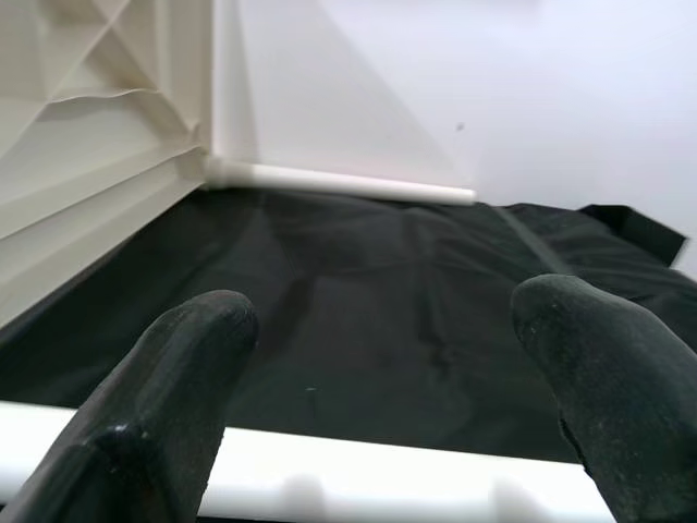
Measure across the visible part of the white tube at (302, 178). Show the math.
Real span ≈ 40.8 cm
Endpoints: (207, 172), (473, 190)
Apparent span = sqrt((473 - 207)^2 + (190 - 172)^2) = 267 px
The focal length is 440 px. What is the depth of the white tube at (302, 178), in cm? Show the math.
Depth = focal length * real span / apparent span = 440 * 40.8 / 267 = 67.2 cm
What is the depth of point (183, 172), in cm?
58.3
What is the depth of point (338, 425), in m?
0.218
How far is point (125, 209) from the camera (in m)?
0.459
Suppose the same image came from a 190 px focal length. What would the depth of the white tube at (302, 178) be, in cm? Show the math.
Depth = focal length * real span / apparent span = 190 * 40.8 / 267 = 29.0 cm
